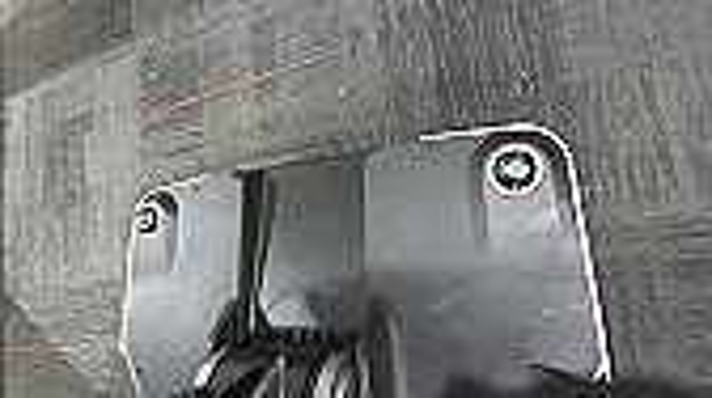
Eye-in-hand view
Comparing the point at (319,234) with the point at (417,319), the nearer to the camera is the point at (417,319).
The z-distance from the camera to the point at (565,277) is 37.3 cm.
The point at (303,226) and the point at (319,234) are 3.1 cm apart.
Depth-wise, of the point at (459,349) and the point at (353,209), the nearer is the point at (459,349).
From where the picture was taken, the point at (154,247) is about 58.5 cm away.
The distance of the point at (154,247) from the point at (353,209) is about 33.2 cm.
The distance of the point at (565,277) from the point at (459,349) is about 13.3 cm.
